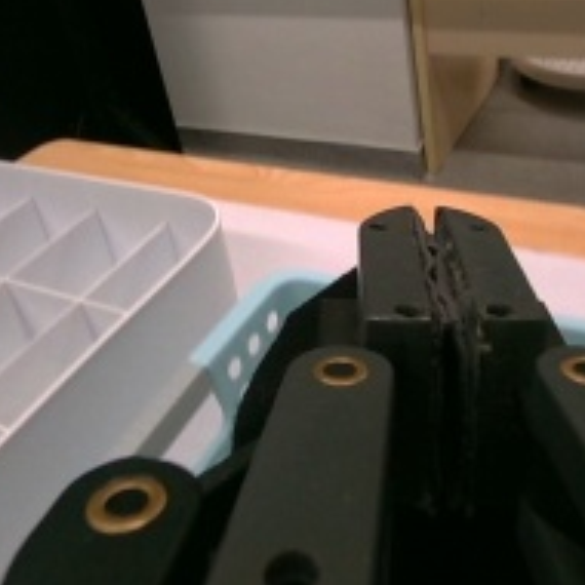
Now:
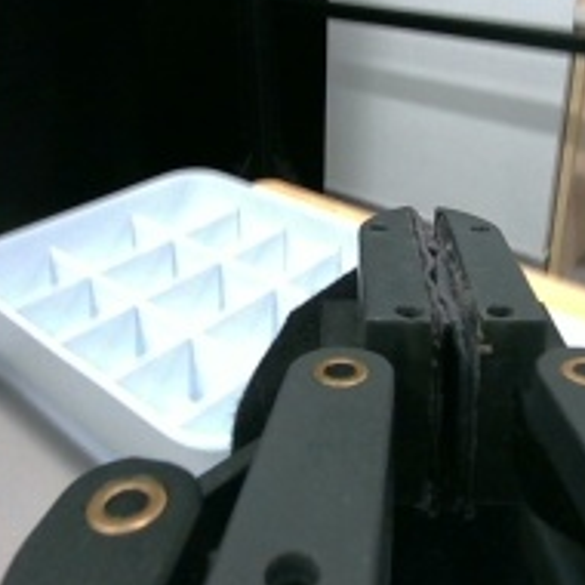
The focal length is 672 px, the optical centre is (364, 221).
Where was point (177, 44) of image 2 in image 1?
out of view
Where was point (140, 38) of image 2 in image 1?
out of view
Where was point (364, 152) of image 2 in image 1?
[211, 80]
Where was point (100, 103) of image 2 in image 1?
out of view
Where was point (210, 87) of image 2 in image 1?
[13, 44]
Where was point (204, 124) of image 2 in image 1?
[19, 88]
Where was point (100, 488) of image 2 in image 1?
on the gripper
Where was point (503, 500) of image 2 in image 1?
on the gripper
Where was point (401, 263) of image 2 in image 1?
on the gripper
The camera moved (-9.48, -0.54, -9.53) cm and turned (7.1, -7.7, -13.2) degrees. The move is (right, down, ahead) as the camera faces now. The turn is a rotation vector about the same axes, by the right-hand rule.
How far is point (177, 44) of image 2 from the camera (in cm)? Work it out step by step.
Match in image 1: out of view, so can't triangulate
Depth ≈ 164.3 cm
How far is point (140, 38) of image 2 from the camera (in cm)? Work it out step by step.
Match in image 1: out of view, so can't triangulate
Depth ≈ 157.0 cm
